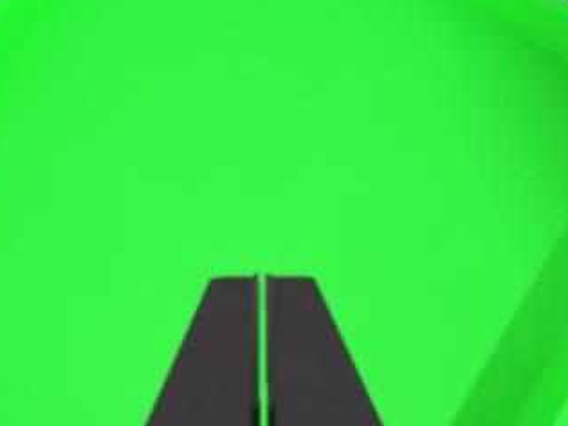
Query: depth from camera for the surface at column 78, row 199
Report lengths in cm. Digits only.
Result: 29.9
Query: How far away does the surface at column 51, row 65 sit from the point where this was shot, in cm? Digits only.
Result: 30.4
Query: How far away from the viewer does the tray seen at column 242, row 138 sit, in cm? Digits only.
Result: 30.5
